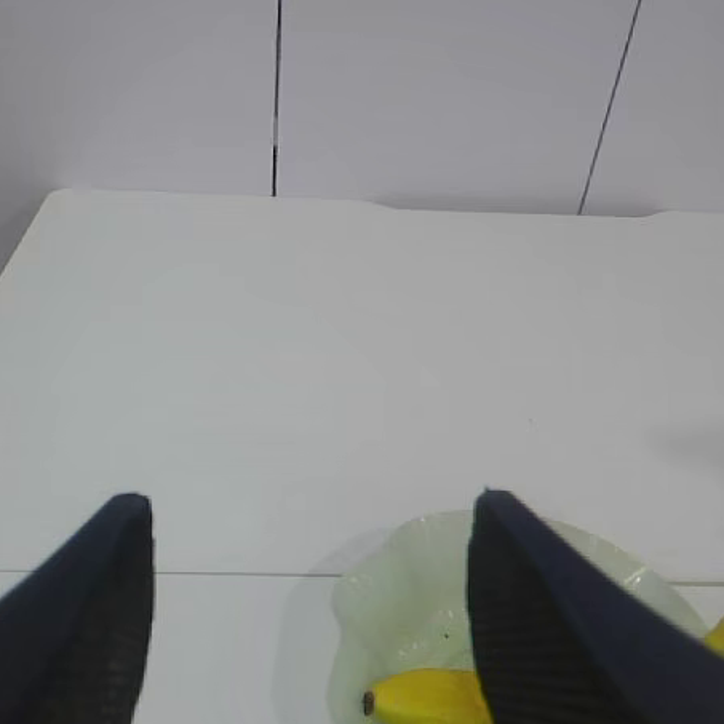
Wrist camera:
[INFO] measured fingertip distance to the plate at (x=424, y=625) (cm): 39.3
